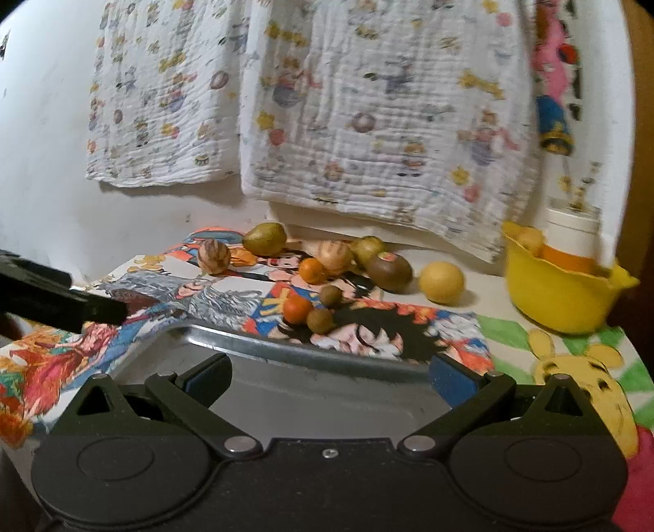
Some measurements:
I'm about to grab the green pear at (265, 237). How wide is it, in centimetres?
Close to 7.4 cm.

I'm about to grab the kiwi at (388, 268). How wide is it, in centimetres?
Close to 5.9 cm.

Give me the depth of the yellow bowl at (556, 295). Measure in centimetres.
Somewhere near 29.1 cm.

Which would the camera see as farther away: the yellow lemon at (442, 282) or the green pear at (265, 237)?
That would be the green pear.

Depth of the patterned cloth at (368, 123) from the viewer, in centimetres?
Around 41.2 cm.

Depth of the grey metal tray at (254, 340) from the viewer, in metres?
The grey metal tray at (254, 340) sits about 0.282 m away.

